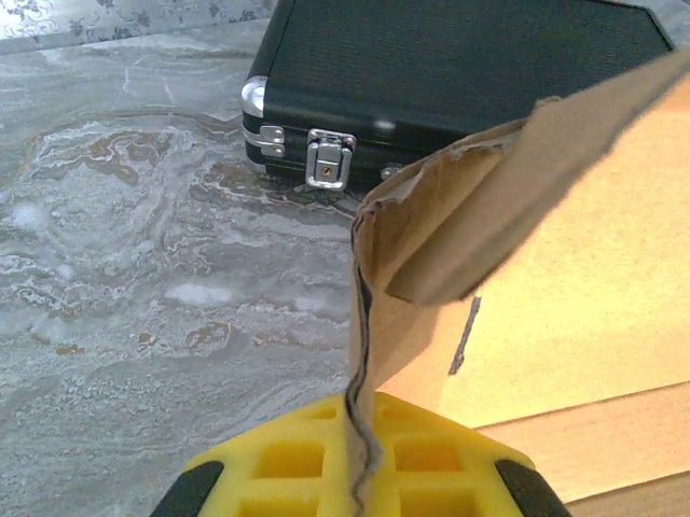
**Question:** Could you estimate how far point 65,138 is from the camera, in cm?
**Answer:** 27.2 cm

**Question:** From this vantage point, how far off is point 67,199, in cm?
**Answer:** 24.5 cm

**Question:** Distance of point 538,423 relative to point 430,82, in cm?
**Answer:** 18.8 cm

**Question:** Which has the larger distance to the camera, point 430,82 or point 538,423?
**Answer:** point 430,82

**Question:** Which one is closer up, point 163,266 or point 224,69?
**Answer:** point 163,266

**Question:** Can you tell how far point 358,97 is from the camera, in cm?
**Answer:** 22.9 cm

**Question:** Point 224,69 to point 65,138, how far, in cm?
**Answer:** 12.9 cm

